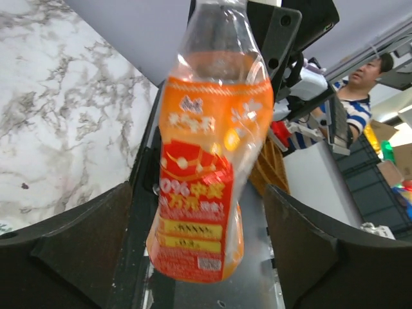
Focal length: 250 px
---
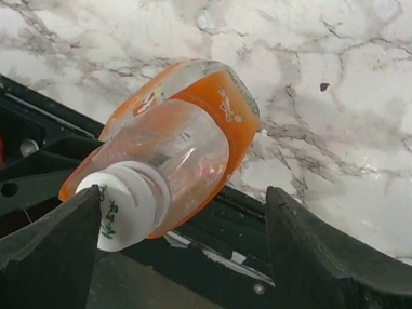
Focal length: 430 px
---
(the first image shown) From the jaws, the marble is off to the left as seen in the photo.
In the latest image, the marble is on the right.
